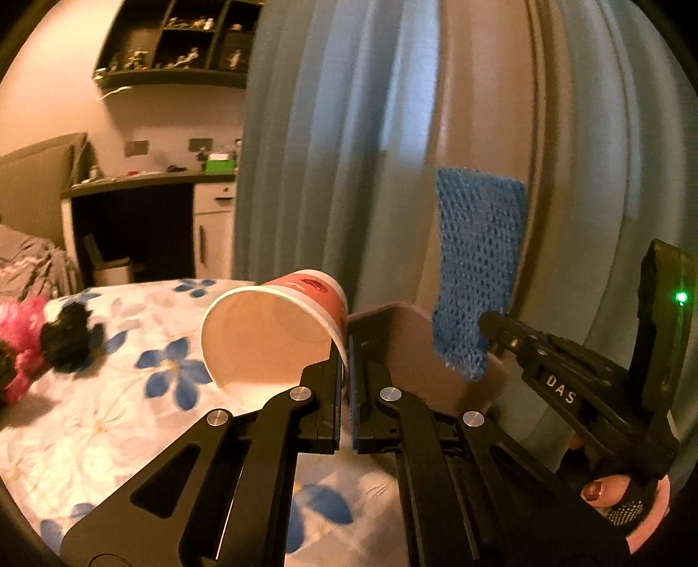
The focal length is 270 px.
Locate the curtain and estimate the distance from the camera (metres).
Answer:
[332, 144], 0.633 metres

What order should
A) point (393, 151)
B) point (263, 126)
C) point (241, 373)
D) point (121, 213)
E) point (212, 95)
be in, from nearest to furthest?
1. point (241, 373)
2. point (393, 151)
3. point (263, 126)
4. point (121, 213)
5. point (212, 95)

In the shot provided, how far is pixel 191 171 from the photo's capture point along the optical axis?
138.2cm

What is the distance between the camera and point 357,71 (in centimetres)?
50.1

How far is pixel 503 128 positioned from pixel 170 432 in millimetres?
562

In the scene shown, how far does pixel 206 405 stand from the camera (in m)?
0.198

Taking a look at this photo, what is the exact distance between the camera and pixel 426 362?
1.363 ft

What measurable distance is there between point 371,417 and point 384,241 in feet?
1.873

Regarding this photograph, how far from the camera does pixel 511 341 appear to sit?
15.2 centimetres

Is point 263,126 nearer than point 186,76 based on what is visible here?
Yes

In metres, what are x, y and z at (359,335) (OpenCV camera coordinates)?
(0.021, 0.088, 0.404)

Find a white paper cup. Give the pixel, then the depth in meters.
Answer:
[271, 332], 0.148 meters

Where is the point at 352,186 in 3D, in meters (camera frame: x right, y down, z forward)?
(0.017, -0.223, 0.624)

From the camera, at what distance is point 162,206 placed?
1070 millimetres

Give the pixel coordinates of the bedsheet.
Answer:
[109,419]

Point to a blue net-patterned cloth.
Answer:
(478, 271)

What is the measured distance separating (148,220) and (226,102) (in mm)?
945

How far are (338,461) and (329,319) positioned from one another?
0.167 m

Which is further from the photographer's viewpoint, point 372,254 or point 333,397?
point 372,254

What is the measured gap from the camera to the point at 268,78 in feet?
2.749

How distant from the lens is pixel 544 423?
0.352m
